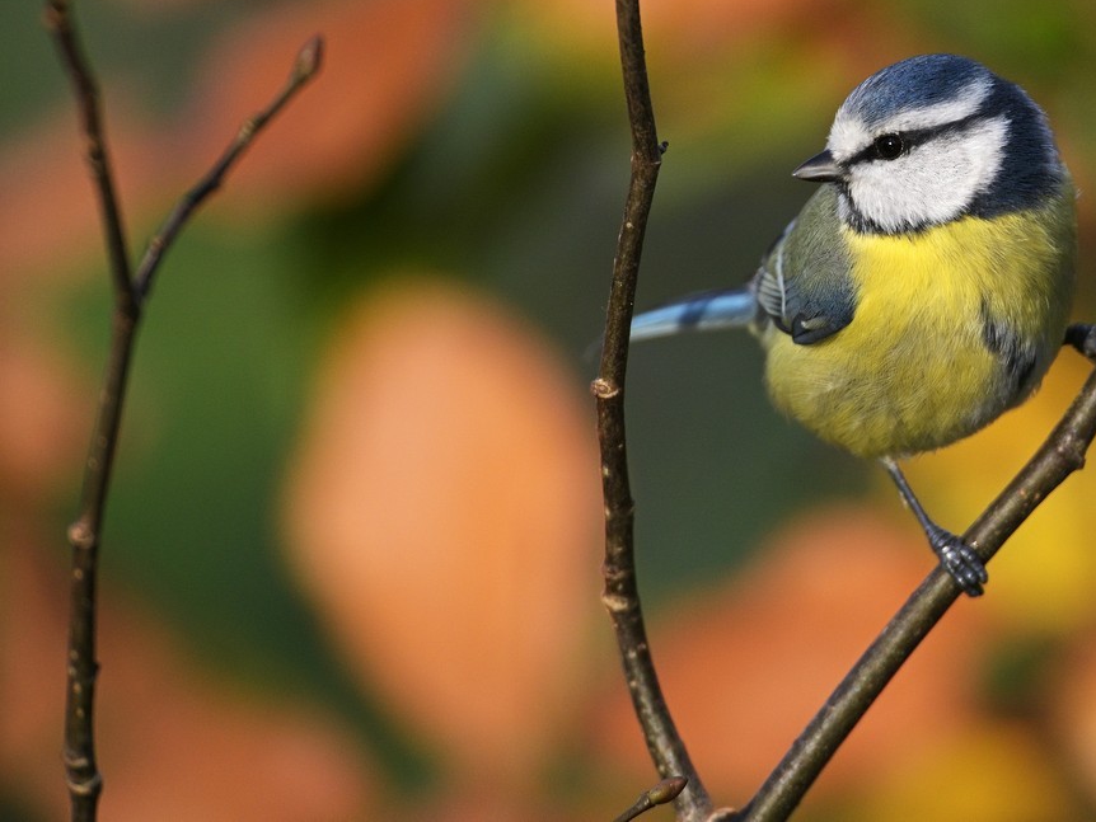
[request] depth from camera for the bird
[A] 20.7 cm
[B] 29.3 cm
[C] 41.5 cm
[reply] C
